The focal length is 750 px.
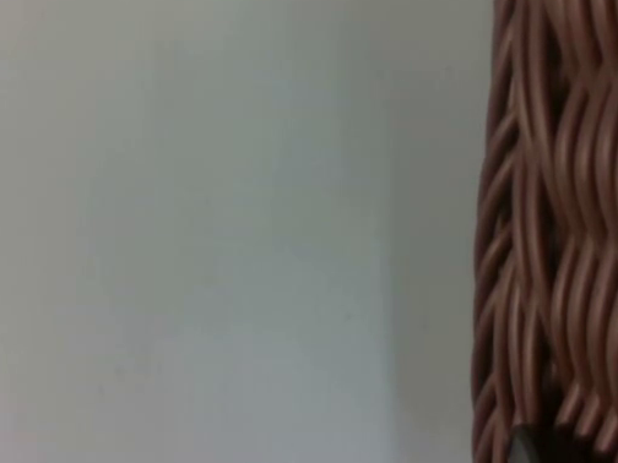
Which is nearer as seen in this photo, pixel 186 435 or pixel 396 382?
pixel 186 435

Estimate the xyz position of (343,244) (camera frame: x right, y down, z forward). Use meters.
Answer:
(0.013, 0.005, 0.271)

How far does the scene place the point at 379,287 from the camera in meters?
0.28

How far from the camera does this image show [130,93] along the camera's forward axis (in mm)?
237

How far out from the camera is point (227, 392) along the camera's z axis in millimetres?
250

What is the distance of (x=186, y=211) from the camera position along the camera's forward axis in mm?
244

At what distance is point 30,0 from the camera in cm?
22.4

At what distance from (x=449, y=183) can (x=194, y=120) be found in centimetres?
10.4

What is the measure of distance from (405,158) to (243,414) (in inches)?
4.37

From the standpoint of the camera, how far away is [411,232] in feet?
0.93

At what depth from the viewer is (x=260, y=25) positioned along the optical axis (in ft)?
0.84

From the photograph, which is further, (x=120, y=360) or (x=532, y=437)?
(x=120, y=360)

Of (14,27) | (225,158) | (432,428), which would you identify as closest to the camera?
(14,27)

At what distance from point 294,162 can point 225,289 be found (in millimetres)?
51

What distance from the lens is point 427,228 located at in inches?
11.31

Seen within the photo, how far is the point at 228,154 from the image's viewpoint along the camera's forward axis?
0.25 metres

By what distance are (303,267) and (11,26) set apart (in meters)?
0.12

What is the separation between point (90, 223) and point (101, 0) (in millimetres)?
68

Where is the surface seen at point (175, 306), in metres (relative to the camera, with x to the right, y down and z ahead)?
(-0.043, 0.024, 0.242)

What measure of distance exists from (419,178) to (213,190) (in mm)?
82

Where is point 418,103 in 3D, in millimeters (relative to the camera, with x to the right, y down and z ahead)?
(41, -48, 286)

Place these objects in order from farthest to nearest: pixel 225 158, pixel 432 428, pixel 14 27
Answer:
pixel 432 428, pixel 225 158, pixel 14 27

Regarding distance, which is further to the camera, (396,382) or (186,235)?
(396,382)
